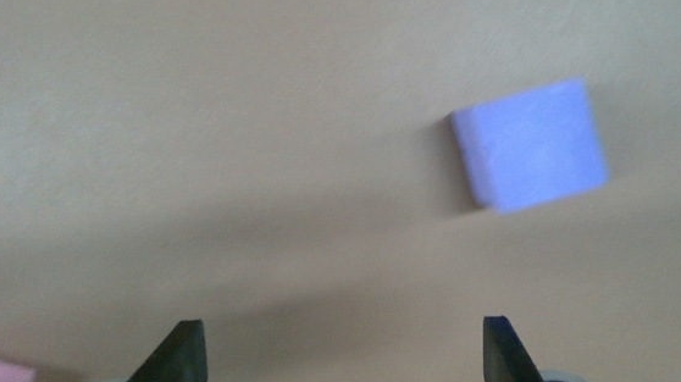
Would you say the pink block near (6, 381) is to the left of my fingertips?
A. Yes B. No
A. Yes
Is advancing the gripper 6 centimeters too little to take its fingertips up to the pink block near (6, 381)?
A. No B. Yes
B. Yes
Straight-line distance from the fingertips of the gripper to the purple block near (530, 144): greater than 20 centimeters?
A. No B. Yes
A. No
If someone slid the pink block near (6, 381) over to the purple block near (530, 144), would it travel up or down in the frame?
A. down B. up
B. up
